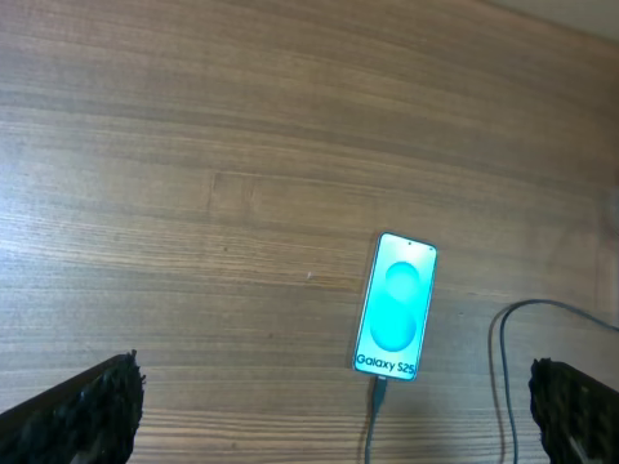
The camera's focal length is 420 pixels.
depth of the phone
Measure in inches.
17.6
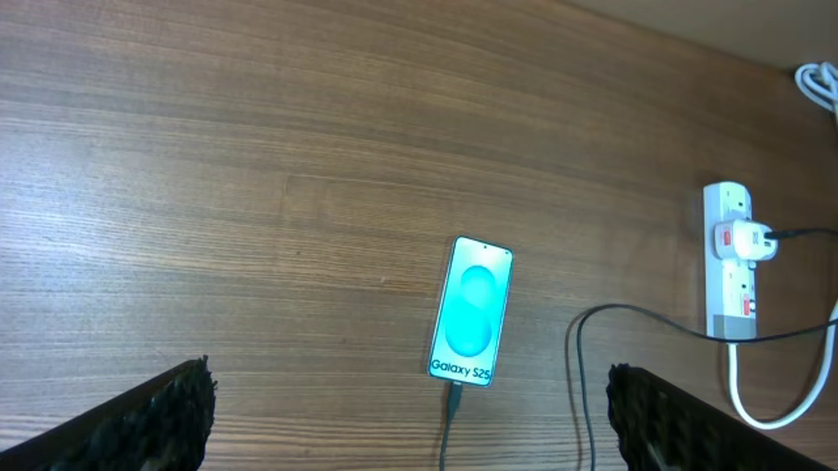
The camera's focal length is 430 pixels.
depth of the phone
Measure in inches.
17.6
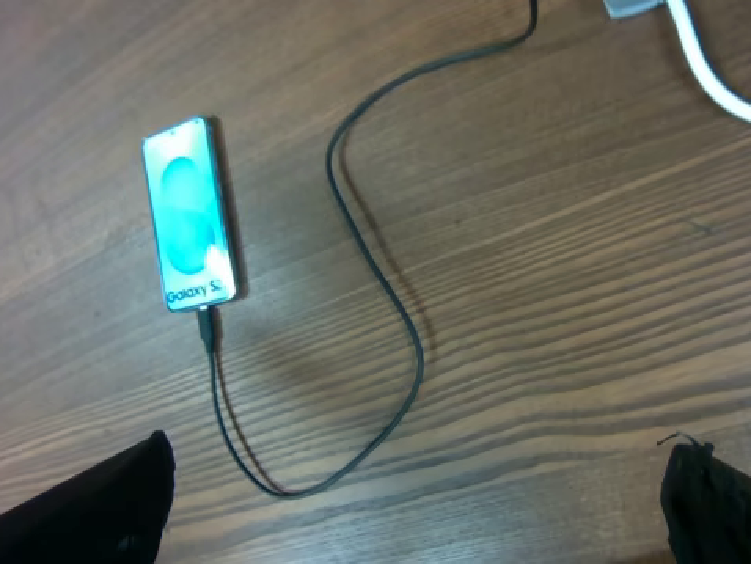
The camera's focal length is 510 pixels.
depth of the phone
Measure in inches.
15.8
